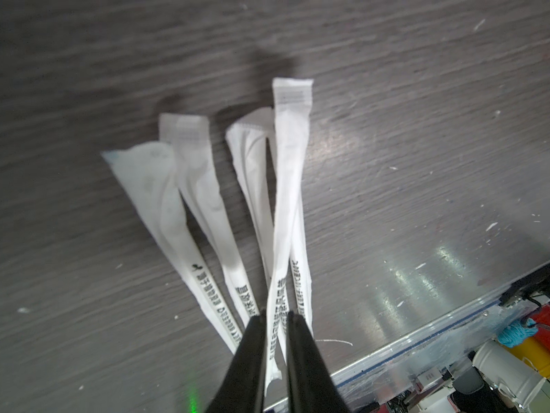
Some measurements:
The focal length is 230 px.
Distance of the straws at pixel [288, 200] from the lens? Measure in inches. A rough figure will do. -> 3
How distant is the spot at [458, 265] from the spot at [447, 108]? Measure in inches. A rough figure will do. -> 7
Camera-wise, the spot at [234, 93] or the spot at [66, 378], which is closer? -> spot at [234, 93]
Using depth, how far is the spot at [66, 378] from the straws at pixel [288, 200]? Measure in inches. A rough figure will do. -> 5
Distance of the spot at [447, 108] from the lens? Measure in inches. A rough figure will do. -> 4
